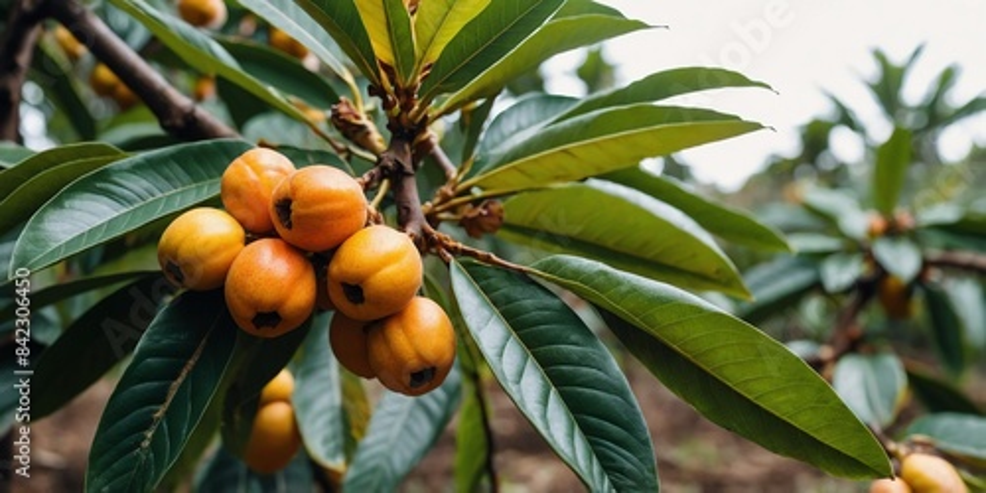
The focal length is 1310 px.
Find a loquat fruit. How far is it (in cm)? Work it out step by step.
Position in the image: (271, 288)
Opposite edges: (265, 336), (277, 239)
Size in the image = √((277 - 265)² + (336 - 239)²) = 98 px
Physical size ≈ 4.0 cm
Distance from the camera = focal length × physical size / size in the image = 1310 × 4.0 / 98 = 53.5 cm
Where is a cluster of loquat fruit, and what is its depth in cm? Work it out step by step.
Position in the image: (312, 267)
Opposite edges: (198, 208), (454, 357)
Size in the image = √((454 - 198)² + (357 - 208)²) = 296 px
Physical size ≈ 12.2 cm
Distance from the camera = focal length × physical size / size in the image = 1310 × 12.2 / 296 = 54.0 cm
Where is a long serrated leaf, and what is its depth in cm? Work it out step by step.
Position in the image: (726, 367)
Opposite edges: (553, 257), (888, 474)
Size in the image = √((888 - 553)² + (474 - 257)²) = 399 px
Physical size ≈ 16.7 cm
Distance from the camera = focal length × physical size / size in the image = 1310 × 16.7 / 399 = 54.8 cm
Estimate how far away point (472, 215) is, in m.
0.638
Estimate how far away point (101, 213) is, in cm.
55.7
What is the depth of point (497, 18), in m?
0.588
